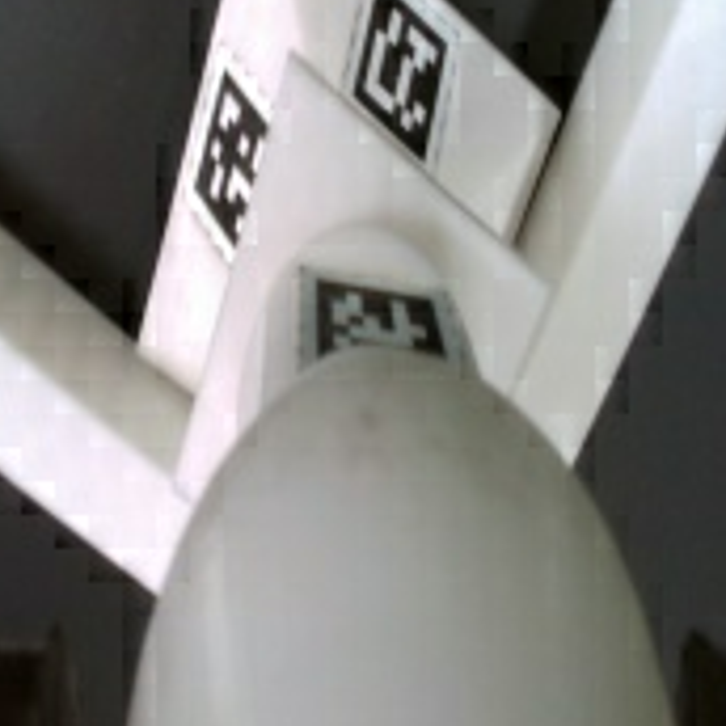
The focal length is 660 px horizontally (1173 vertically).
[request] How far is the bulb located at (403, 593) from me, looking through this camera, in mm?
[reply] Looks like 56 mm.
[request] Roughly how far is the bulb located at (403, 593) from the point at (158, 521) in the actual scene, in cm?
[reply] That's roughly 13.1 cm.
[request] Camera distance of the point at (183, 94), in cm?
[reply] That's 17.5 cm.
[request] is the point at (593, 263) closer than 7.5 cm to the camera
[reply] no
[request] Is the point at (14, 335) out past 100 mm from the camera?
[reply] yes
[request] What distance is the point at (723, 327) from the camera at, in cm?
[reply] That's 20.6 cm.
